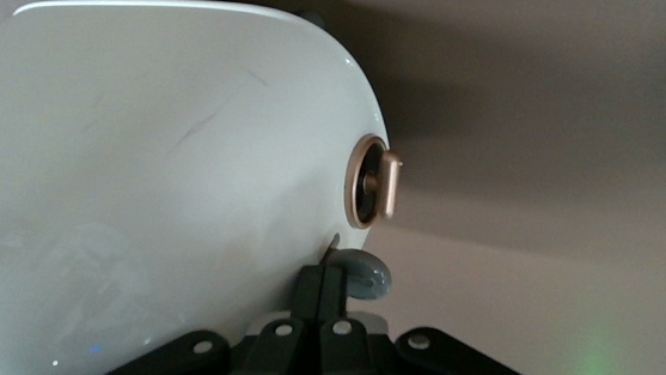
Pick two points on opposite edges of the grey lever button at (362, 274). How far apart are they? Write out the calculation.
True span ≈ 2.1 cm
Endpoints: (345, 249), (379, 299)
Apparent span = √((379 − 345)² + (299 − 249)²) = 60 px
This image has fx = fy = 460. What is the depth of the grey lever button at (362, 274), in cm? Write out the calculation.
Depth = focal length × true span ÷ apparent span = 460 × 2.1 ÷ 60 = 16.1 cm
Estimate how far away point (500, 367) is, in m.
0.093
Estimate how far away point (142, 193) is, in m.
0.126
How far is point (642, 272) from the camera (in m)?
0.233
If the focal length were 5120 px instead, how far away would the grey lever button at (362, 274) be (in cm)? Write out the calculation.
Depth = focal length × true span ÷ apparent span = 5120 × 2.1 ÷ 60 = 179.2 cm
